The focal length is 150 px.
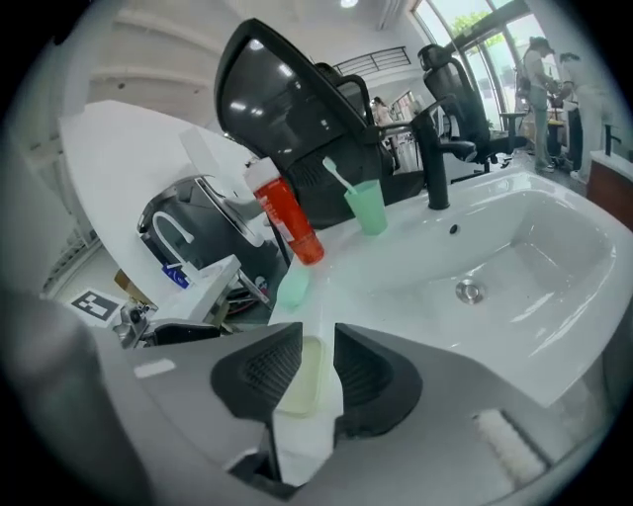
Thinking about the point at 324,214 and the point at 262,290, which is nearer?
the point at 324,214

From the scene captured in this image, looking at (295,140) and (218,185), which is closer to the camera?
(295,140)

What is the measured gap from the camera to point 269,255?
1.339 metres

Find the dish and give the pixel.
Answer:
(302, 380)

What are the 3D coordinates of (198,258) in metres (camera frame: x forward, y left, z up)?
(0.805, 0.786, -0.053)

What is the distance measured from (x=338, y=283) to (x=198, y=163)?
7.247 ft

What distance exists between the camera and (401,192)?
1.695 feet

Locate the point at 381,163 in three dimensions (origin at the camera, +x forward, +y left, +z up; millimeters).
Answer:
(303, -143, 202)

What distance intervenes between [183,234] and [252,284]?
1.151 ft

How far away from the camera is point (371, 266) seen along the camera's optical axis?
0.246m

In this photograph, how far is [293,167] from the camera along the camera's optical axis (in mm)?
486

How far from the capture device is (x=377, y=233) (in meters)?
0.280

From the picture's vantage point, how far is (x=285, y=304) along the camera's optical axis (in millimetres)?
234

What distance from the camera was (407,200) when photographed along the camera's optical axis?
0.313 meters

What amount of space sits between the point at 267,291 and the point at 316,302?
1.023m

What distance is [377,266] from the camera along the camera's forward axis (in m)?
0.243

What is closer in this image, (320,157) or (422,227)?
(422,227)

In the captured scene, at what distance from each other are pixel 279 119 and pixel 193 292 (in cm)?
69.6
